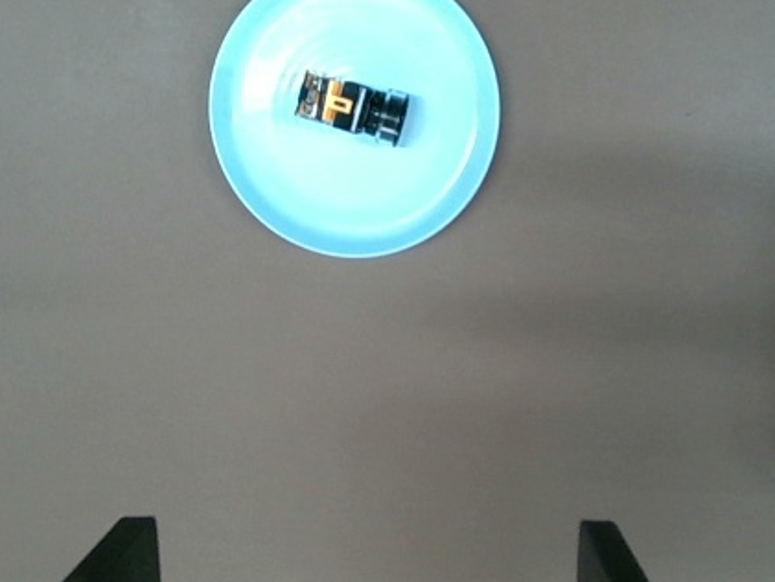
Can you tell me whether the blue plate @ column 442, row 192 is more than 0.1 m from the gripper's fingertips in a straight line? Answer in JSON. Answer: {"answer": true}
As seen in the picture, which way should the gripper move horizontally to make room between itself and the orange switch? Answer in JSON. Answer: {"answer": "right"}
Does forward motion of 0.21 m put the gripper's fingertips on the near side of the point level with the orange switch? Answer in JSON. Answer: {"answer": true}
